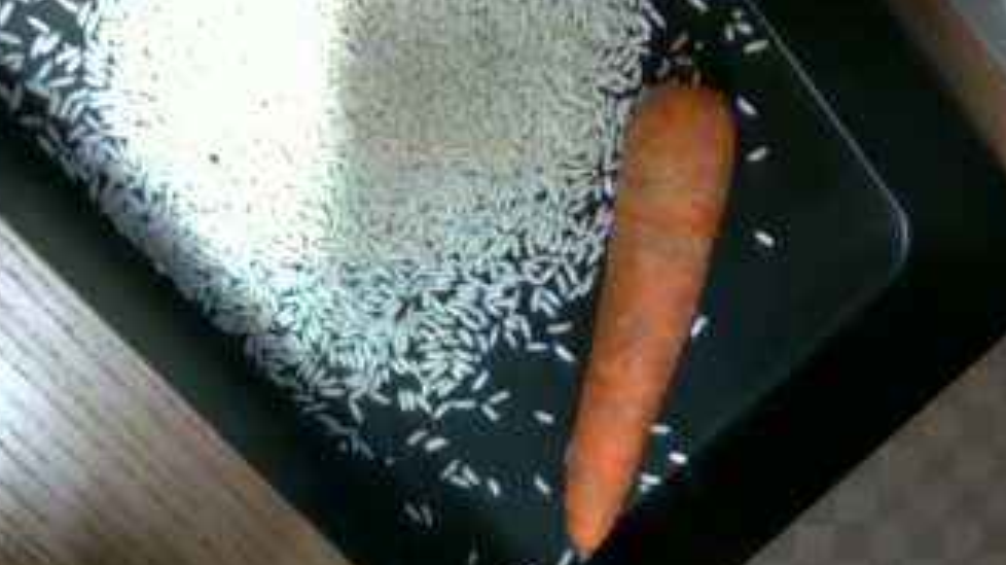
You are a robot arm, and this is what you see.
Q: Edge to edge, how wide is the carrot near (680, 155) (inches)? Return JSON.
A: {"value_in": 0.9}
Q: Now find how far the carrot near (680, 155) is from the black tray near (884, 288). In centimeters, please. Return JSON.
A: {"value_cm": 8.9}
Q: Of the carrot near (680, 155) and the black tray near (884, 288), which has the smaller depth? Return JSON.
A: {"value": "carrot"}
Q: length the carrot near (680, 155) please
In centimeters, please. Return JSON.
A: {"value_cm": 12.7}
